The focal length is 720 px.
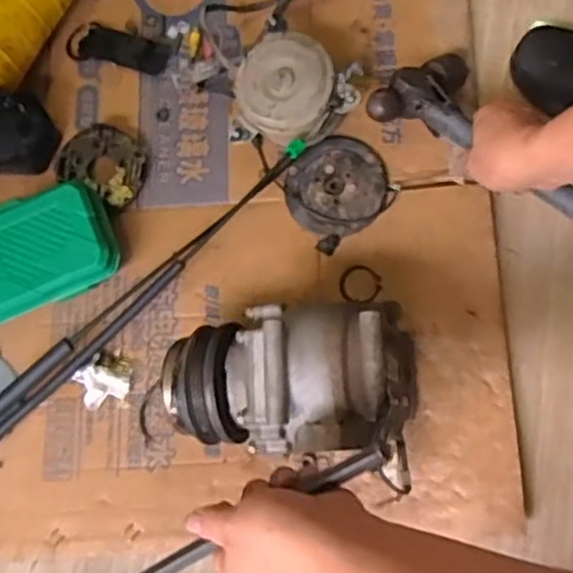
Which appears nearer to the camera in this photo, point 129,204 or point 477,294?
point 477,294

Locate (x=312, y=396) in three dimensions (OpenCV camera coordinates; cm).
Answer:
(2.1, 8.5, 56.5)

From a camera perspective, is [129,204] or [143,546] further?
[129,204]

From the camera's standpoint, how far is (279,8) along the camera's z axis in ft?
2.515

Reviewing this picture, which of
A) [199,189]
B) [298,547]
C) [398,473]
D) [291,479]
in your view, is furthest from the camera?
[199,189]

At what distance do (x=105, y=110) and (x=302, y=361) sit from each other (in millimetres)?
393

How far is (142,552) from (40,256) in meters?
0.288

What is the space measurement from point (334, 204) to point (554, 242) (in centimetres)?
22.2

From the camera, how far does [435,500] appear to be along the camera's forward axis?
2.135ft

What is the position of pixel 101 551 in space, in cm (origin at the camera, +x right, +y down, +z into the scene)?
(-16.6, 24.0, 68.7)

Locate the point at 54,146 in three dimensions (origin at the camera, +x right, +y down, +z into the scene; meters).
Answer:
(-0.244, -0.150, 0.779)

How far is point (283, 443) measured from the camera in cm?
58.4

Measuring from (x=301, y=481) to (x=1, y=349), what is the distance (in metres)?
0.410

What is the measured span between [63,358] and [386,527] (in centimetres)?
39.8

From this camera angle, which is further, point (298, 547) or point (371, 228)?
point (371, 228)

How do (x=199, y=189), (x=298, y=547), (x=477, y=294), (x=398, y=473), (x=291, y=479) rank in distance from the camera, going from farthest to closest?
(x=199, y=189), (x=477, y=294), (x=398, y=473), (x=291, y=479), (x=298, y=547)

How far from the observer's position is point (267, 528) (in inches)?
16.73

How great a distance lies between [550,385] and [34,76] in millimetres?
623

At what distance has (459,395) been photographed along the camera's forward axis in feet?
2.191

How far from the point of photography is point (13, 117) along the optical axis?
2.391ft

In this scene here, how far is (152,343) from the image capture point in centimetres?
72.3

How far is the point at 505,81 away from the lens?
30.38 inches

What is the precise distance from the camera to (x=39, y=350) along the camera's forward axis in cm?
73.9
